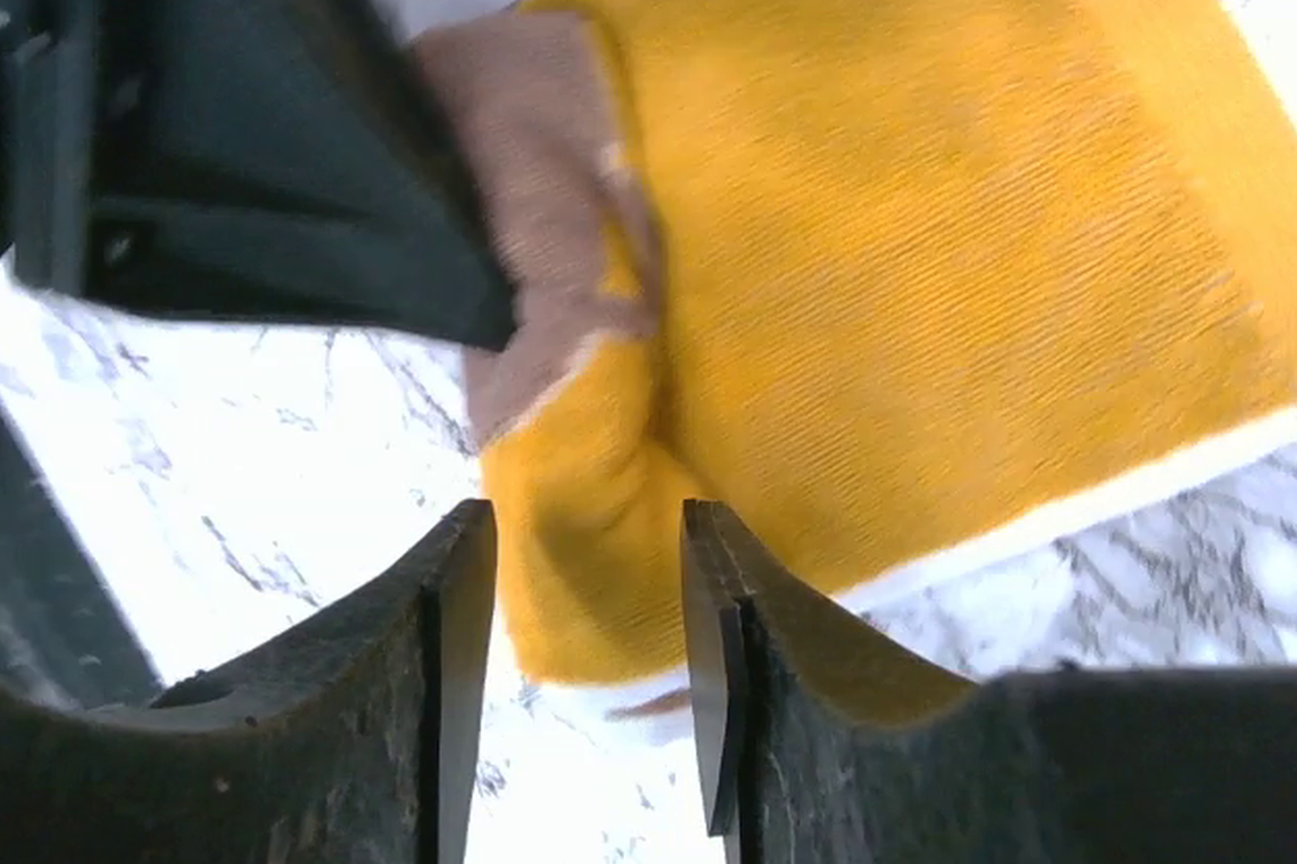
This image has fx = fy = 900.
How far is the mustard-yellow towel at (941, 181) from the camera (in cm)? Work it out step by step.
Real span ≈ 13.8 cm
Endpoints: (470, 375), (1248, 56)
Apparent span = √((1248 - 470)² + (375 - 56)²) = 841 px
Depth = focal length × real span / apparent span = 900 × 13.8 / 841 = 14.8 cm
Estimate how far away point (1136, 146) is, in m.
0.136
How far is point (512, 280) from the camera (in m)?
0.167
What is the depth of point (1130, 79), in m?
0.135
